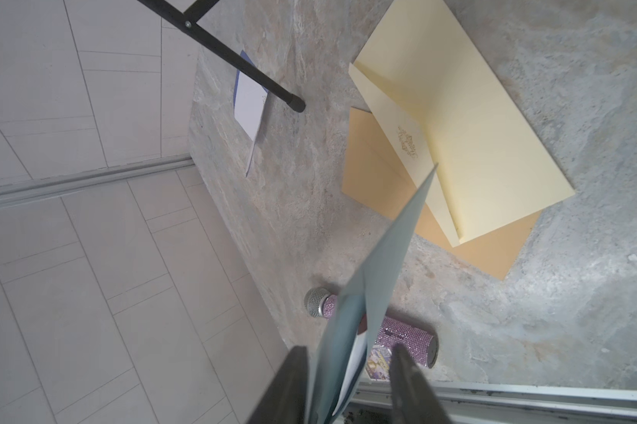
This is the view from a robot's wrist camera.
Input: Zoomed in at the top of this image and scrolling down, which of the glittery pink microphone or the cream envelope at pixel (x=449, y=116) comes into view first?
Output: the cream envelope
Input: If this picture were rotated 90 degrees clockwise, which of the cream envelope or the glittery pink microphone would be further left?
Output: the glittery pink microphone
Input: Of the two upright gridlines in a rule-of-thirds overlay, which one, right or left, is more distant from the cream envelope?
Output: left
